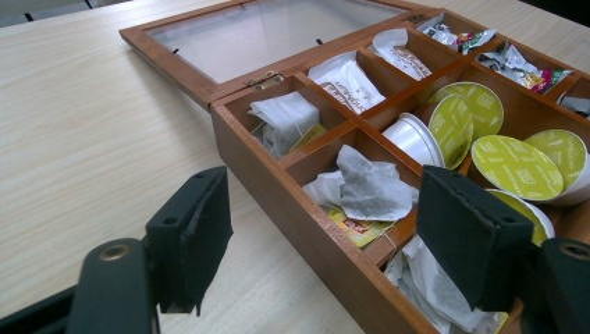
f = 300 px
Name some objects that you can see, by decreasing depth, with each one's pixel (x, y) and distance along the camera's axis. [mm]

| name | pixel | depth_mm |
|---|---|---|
| wooden tea box | [227, 56] | 291 |
| white tea bag | [390, 45] | 254 |
| white tea bag | [341, 75] | 230 |
| white tea bag | [288, 117] | 189 |
| white tea bag | [326, 188] | 165 |
| white tea bag | [369, 191] | 155 |
| white tea bag | [413, 269] | 140 |

